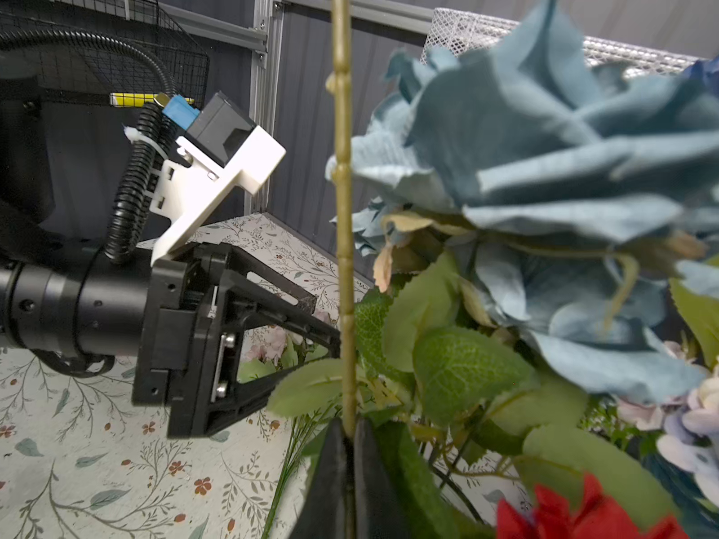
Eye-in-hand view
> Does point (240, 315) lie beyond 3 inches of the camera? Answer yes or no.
Yes.
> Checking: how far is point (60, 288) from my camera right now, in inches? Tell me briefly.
About 5.5 inches from the camera.
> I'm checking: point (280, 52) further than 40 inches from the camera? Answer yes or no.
No.
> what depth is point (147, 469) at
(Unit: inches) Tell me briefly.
About 12.6 inches.
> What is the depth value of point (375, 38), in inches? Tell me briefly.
21.3 inches or so.
